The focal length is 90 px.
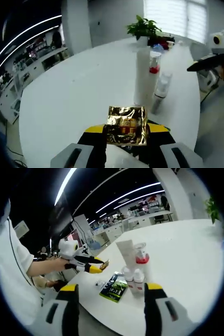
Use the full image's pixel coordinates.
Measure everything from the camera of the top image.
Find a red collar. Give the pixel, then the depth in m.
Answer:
[154, 66], 0.199 m

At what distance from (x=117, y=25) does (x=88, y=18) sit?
3.285 ft

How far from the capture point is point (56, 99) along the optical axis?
354mm

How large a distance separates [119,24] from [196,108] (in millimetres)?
2796

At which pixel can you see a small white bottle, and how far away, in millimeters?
[162,85], 171 millimeters

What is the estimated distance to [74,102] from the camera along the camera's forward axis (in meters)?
0.326

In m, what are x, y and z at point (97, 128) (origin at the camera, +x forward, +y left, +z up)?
(0.095, 0.019, -0.053)

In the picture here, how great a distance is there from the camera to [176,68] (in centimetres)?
44.3

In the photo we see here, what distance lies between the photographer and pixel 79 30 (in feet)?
6.984

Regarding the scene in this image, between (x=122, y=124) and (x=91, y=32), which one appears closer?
(x=122, y=124)

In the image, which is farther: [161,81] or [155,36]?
[155,36]

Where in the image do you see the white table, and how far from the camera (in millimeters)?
[74, 97], 347 millimeters

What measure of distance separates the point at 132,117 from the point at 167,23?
2.376m

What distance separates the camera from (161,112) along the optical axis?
234 mm

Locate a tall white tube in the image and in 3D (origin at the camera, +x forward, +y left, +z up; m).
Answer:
(143,77), at (0.180, -0.068, 0.015)

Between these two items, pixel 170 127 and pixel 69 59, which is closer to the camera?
pixel 170 127

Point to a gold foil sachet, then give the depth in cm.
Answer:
[127,125], 11.5 cm

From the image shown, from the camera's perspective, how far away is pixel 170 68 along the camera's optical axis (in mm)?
448

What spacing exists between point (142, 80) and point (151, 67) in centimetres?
4.8

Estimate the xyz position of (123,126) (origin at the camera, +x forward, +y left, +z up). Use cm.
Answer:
(11.5, -1.6, -6.2)

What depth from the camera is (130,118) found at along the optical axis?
0.120 meters

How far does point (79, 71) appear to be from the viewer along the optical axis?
54.4cm
